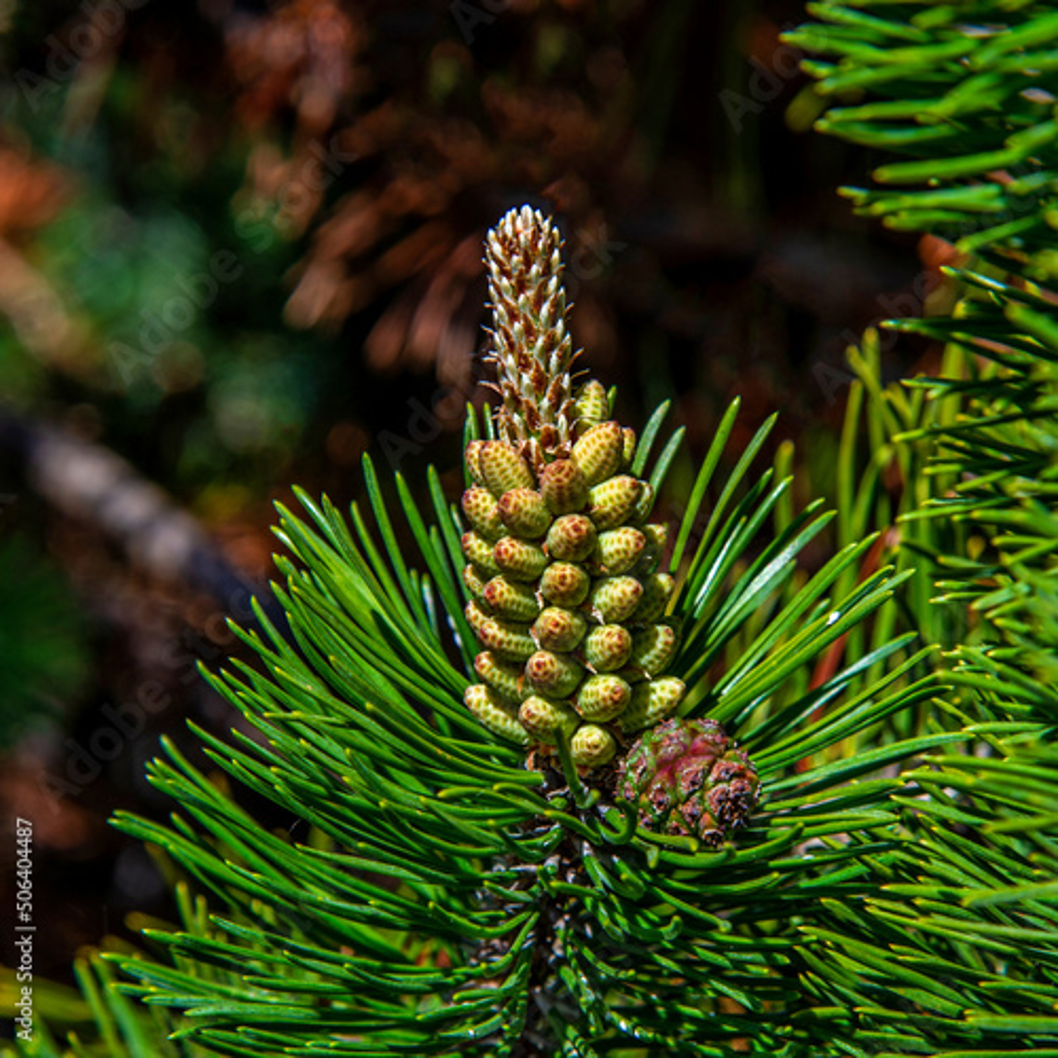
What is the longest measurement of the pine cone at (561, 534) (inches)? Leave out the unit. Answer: 3.1
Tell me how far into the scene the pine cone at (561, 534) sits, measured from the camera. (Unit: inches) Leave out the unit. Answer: 8.9
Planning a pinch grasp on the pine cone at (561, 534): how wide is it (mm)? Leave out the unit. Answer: 28
